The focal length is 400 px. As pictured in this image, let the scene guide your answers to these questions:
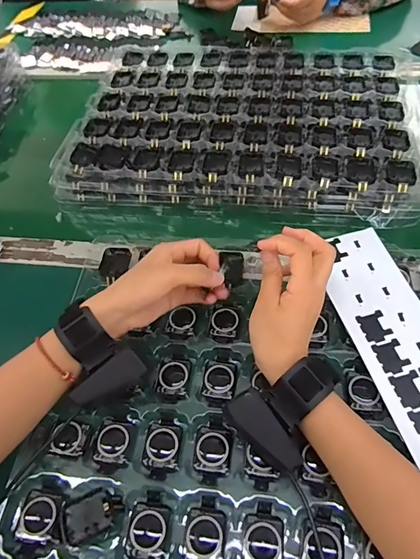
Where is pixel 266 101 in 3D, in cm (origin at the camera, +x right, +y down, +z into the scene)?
(8.4, -26.7, 58.8)

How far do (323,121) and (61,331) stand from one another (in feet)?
1.448

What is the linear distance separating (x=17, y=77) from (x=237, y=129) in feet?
1.538

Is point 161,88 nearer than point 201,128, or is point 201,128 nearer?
point 201,128

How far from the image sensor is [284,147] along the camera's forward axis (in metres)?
0.526

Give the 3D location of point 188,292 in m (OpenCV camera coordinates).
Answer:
(-0.023, 0.013, 0.415)

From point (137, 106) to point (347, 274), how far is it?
40.8 cm

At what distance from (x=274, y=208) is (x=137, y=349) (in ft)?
0.839

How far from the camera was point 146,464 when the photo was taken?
1.182 ft

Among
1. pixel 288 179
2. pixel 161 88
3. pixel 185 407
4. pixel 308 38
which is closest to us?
pixel 185 407

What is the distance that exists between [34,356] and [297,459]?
23.6 cm

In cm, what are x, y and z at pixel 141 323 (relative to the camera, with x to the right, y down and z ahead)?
(-6.5, 4.2, 38.5)

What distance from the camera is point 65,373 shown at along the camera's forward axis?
1.150 ft

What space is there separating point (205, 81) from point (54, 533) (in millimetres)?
612

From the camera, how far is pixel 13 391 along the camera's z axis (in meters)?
0.343

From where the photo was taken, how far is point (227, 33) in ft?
2.509

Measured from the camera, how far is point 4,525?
337 mm

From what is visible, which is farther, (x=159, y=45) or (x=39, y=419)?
(x=159, y=45)

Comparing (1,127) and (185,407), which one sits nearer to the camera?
(185,407)

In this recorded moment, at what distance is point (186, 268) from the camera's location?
14.56 inches

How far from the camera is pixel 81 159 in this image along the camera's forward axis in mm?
535

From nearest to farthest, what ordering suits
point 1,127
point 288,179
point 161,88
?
point 288,179
point 161,88
point 1,127

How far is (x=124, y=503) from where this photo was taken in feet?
1.123
